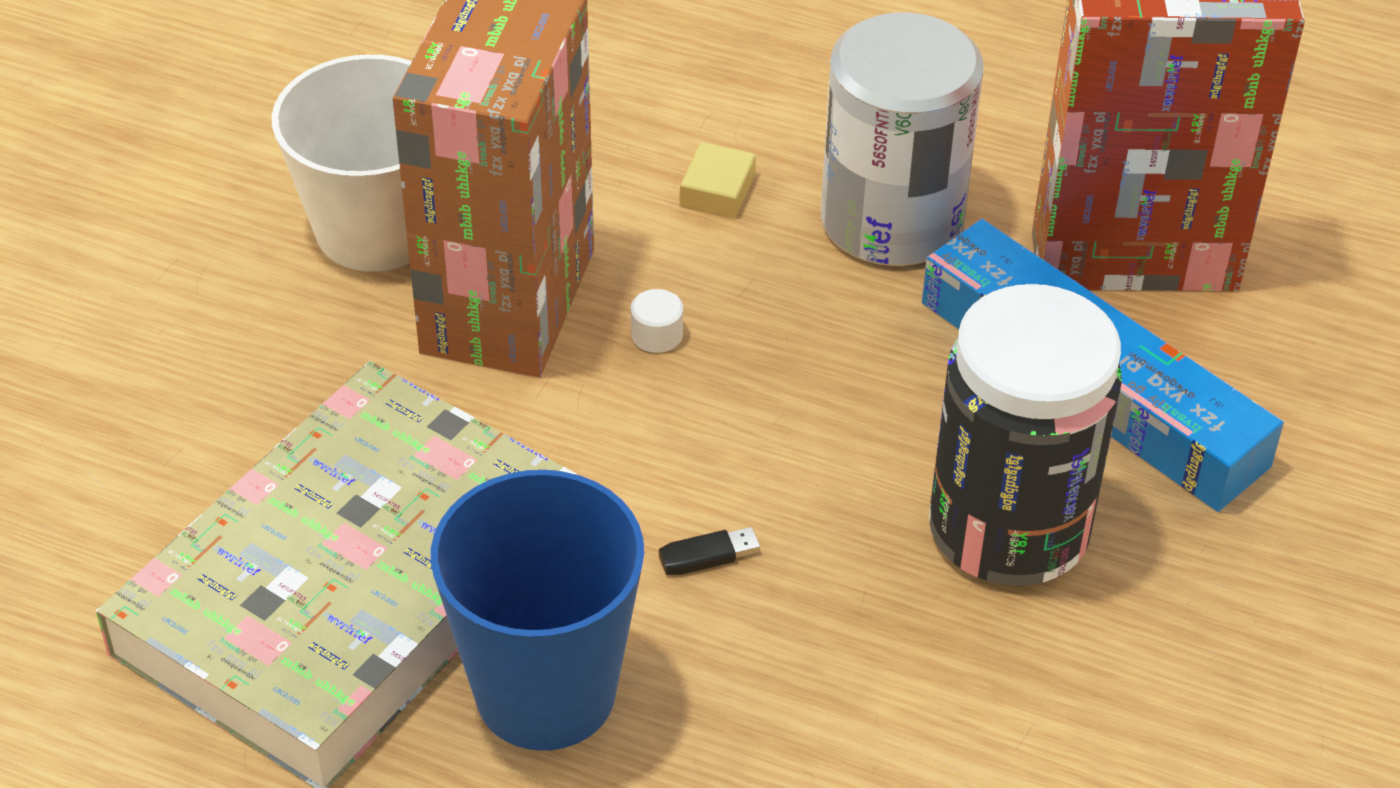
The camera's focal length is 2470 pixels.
How much distance separates the camera from point [1080, 375]?
A. 102.7 centimeters B. 471.2 centimeters C. 220.0 centimeters
-> A.
Measure how far the box @ [497, 178] and the cylinder @ [656, 320] are from each other.
A. 12.9 centimeters B. 19.3 centimeters
-> A.
What is the distance between the camera and the box @ [497, 178]?
A. 211.0 centimeters B. 110.4 centimeters
-> B.
What's the depth of the cylinder @ [656, 320] in this frame?
A. 376.5 centimeters B. 119.4 centimeters C. 256.7 centimeters D. 175.1 centimeters
-> B.
